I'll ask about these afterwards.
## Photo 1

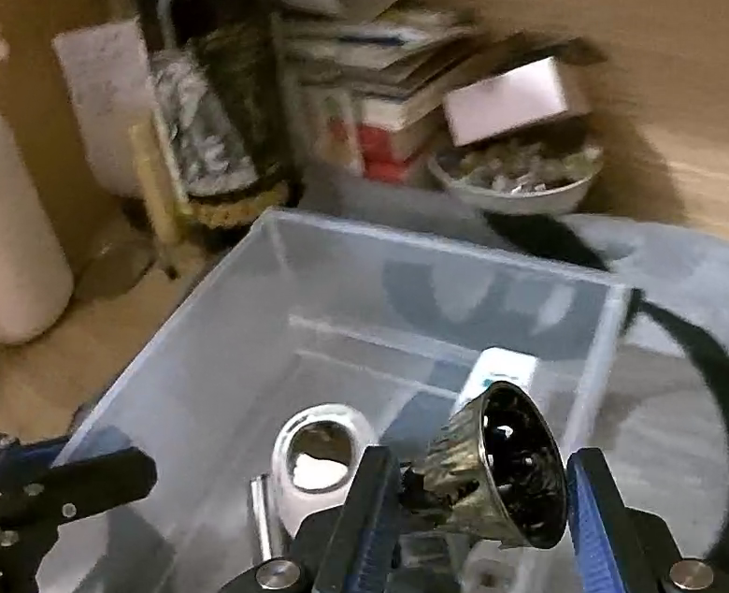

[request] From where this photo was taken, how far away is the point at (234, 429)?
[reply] 26.4 centimeters
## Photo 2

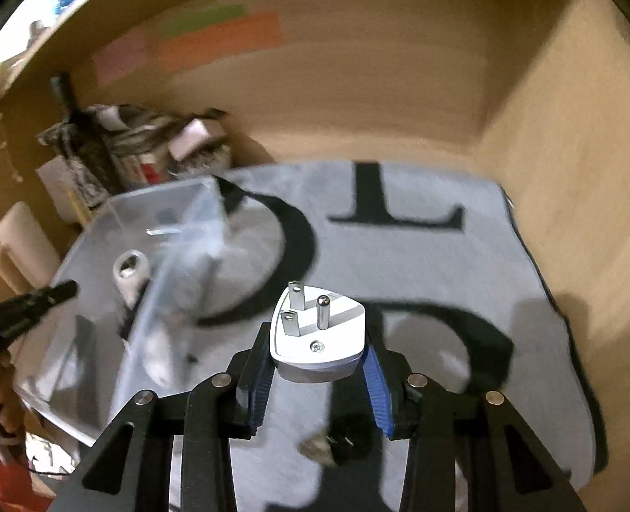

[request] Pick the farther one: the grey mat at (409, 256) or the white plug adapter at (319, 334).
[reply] the grey mat
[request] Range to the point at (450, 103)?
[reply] 32.4 centimeters
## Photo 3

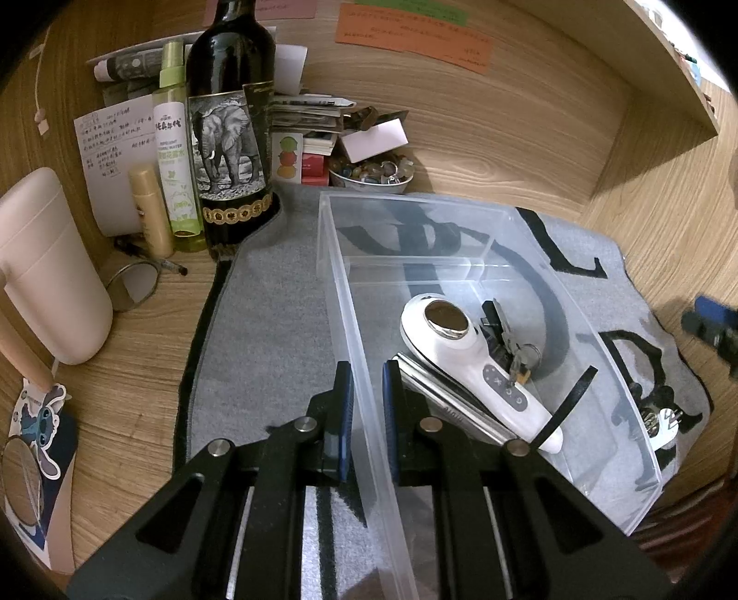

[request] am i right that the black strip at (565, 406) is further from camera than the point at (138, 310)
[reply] no
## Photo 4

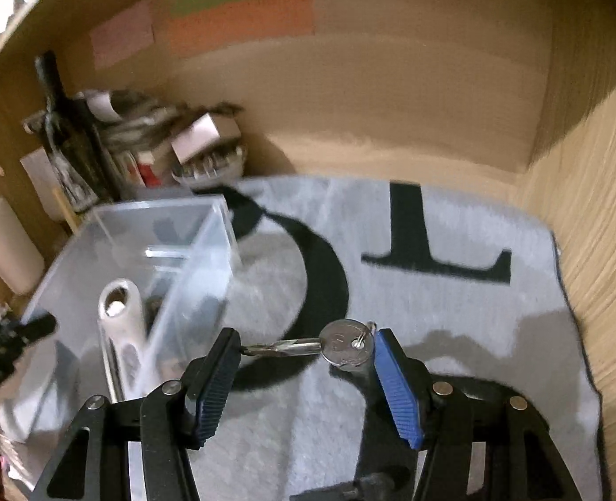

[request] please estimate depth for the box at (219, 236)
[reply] 21.6 centimeters
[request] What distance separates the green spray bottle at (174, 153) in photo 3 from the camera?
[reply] 17.7 centimeters
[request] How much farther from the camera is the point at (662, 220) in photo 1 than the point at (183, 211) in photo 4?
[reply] 15.2 centimeters
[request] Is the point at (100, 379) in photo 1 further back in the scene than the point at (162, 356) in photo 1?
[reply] yes
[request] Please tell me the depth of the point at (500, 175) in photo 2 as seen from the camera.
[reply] 30.1 centimeters
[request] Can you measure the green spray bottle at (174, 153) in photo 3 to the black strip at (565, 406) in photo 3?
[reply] 35.0 centimeters
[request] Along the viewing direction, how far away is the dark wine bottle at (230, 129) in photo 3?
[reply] 15.4 centimeters
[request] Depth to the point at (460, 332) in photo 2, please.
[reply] 19.1 centimeters
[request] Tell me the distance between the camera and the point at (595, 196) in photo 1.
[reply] 39.3 centimeters
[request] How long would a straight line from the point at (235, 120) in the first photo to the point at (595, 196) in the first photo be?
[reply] 25.8 centimeters
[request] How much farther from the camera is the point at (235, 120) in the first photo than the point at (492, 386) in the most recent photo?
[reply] 13.9 centimeters
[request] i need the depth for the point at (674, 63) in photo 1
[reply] 30.6 centimeters
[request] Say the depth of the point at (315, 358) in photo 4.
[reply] 19.1 centimeters
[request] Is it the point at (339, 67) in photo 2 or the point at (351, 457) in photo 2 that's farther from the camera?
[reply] the point at (339, 67) in photo 2
